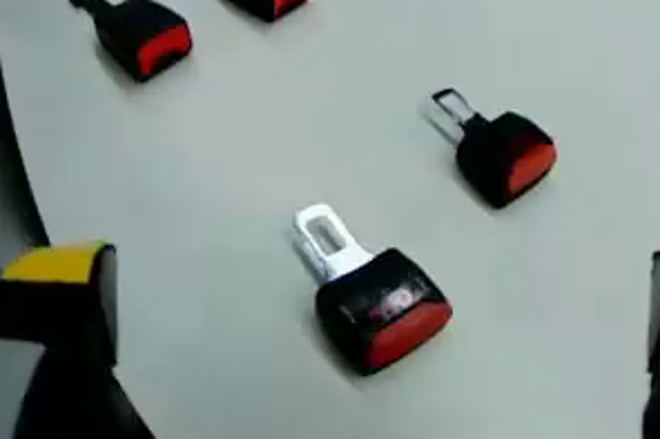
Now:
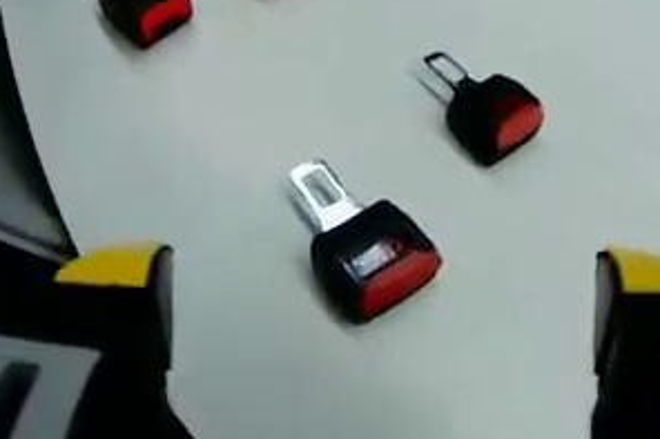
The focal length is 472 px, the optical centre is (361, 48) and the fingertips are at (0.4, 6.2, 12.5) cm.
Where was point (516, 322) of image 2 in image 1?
[530, 369]
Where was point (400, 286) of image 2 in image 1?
[408, 338]
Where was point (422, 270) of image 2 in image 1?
[431, 322]
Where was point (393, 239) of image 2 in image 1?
[401, 289]
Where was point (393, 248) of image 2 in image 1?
[401, 299]
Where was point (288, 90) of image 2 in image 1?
[292, 128]
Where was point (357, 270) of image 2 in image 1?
[364, 322]
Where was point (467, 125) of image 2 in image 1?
[477, 166]
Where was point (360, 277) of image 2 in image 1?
[367, 329]
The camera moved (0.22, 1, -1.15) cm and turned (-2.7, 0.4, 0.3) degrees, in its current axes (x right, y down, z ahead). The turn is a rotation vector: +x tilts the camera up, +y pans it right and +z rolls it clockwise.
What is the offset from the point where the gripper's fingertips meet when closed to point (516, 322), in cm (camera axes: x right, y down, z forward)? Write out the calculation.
Match in image 1: (530, 369)
Lens distortion: too large to triangulate
Depth ≈ 20.4 cm
Right of the camera ≈ 8.0 cm
Down from the camera ≈ 14.1 cm
From the fingertips = (right, down, depth) − fingertips = (8.0, 14.1, 20.4) − (0.4, 6.2, 12.5) = (7.6, 7.9, 7.9) cm
Between the fingers? no
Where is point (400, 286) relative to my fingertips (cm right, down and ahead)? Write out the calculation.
Match in image 1: (408, 338)
Lens distortion: too large to triangulate
Depth ≈ 19.8 cm
Right of the camera ≈ 1.8 cm
Down from the camera ≈ 11.0 cm
From the fingertips = (right, down, depth) − fingertips = (1.8, 11.0, 19.8) − (0.4, 6.2, 12.5) = (1.4, 4.8, 7.3) cm
Between the fingers? no
